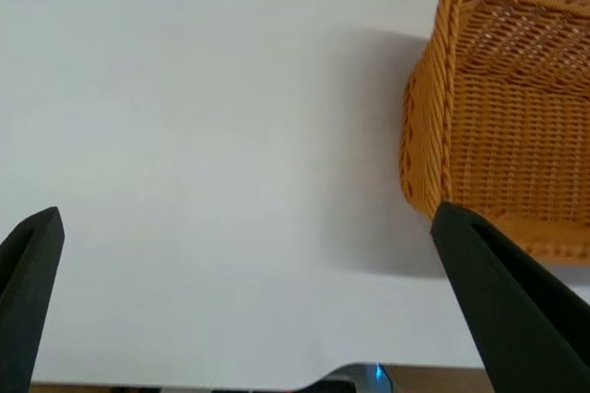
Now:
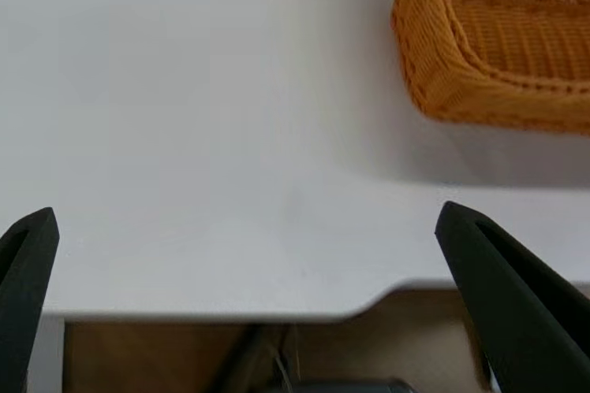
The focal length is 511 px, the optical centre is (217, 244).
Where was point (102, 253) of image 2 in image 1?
[97, 331]
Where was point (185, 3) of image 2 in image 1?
[200, 64]
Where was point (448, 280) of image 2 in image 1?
[385, 362]
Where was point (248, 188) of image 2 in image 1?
[231, 274]
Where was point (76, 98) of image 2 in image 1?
[83, 176]
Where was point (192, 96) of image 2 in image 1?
[193, 176]
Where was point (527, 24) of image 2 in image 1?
[538, 103]
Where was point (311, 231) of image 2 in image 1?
[279, 316]
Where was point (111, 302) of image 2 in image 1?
[102, 374]
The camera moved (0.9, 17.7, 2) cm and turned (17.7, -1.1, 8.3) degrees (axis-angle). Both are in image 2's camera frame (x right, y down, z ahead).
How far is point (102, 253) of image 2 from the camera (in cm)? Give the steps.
In image 1: (97, 331)
Lens distortion: small
Without the rotation = (97, 331) rotated by (-17.7, 1.1, -8.3) degrees = (122, 526)
Parallax in y = 526 - 253 = 273 px
Pixels from centre = 526 - 244 = 282 px
Depth = (focal length × move down - pixels from centre × move ahead) / parallax = (511 × 17.7 - 282 × 2) / 273 = (9044.7 - 564) / 273 = 8480.7 / 273 = 31.1 cm
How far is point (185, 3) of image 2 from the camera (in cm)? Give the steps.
In image 1: (200, 64)
Lens distortion: small
Without the rotation = (200, 64) rotated by (-17.7, 1.1, -8.3) degrees = (197, 232)
Parallax in y = 232 - 3 = 229 px
Pixels from centre = 232 - 244 = -12 px
Depth = (focal length × move down - pixels from centre × move ahead) / parallax = (511 × 17.7 - (-12) × 2) / 229 = (9044.7 - (-24)) / 229 = 9068.7 / 229 = 39.6 cm
